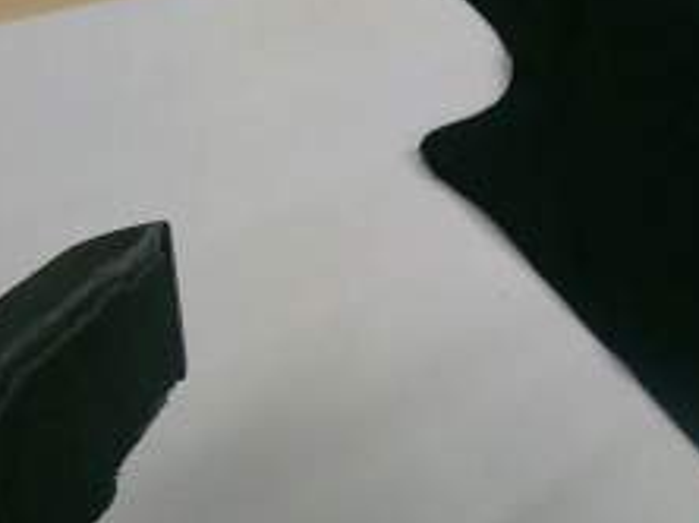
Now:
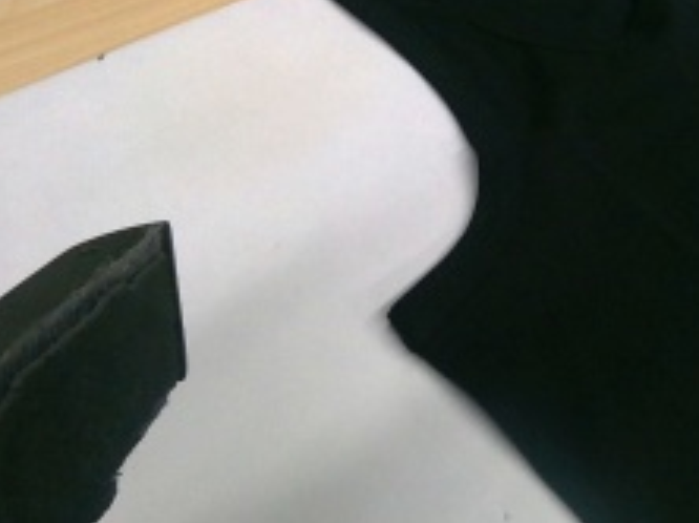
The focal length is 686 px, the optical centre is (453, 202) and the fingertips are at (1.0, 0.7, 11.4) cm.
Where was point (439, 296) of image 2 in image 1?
[464, 139]
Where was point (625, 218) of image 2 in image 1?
[639, 110]
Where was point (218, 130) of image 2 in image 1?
[300, 27]
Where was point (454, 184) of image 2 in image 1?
[491, 74]
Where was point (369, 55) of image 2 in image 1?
out of view
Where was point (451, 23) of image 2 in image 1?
out of view
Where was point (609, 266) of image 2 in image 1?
[619, 138]
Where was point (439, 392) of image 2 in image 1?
[456, 205]
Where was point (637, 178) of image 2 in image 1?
[655, 84]
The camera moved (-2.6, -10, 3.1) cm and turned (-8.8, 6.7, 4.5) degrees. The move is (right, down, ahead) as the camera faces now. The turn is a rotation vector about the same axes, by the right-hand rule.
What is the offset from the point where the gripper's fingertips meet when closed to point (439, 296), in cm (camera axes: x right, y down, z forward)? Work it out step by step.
In image 1: (464, 139)
Lens distortion: small
Corrected for the turn = (464, 139) rotated by (8.8, -6.7, -4.5) degrees = (373, 32)
Parallax in y = 32 - 296 = -264 px
Pixels from centre = 32 - 202 = -170 px
Depth = (focal length · move down - pixels from centre · move ahead) / parallax = (686 · (-10) - (-170) · 3.1) / (-264) = (-6860 - (-527)) / (-264) = -6333 / (-264) = 24.0 cm
Right of the camera = (x - centre x) · depth / focal length = (439 - 453) · 24.0 / 686 = -0.5 cm
Down from the camera = (y - centre y) · depth / focal length = (296 - 202) · 24.0 / 686 = 3.3 cm
Offset = (right, down, depth) - fingertips = (-0.5, 3.3, 24.0) - (1.0, 0.7, 11.4) = (-1.5, 2.6, 12.6) cm
Would closing now pinch that exact spot? no
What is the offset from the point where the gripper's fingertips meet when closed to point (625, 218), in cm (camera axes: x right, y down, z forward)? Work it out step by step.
In image 1: (639, 110)
Lens distortion: small
Corrected for the turn = (639, 110) rotated by (8.8, -6.7, -4.5) degrees = (548, -8)
Parallax in y = -8 - 218 = -226 px
Pixels from centre = -8 - 202 = -210 px
Depth = (focal length · move down - pixels from centre · move ahead) / parallax = (686 · (-10) - (-210) · 3.1) / (-226) = (-6860 - (-651)) / (-226) = -6209 / (-226) = 27.5 cm
Right of the camera = (x - centre x) · depth / focal length = (625 - 453) · 27.5 / 686 = 6.9 cm
Down from the camera = (y - centre y) · depth / focal length = (218 - 202) · 27.5 / 686 = 0.6 cm
Offset = (right, down, depth) - fingertips = (6.9, 0.6, 27.5) - (1.0, 0.7, 11.4) = (5.9, -0.1, 16.1) cm
Would closing now pinch that exact spot? no
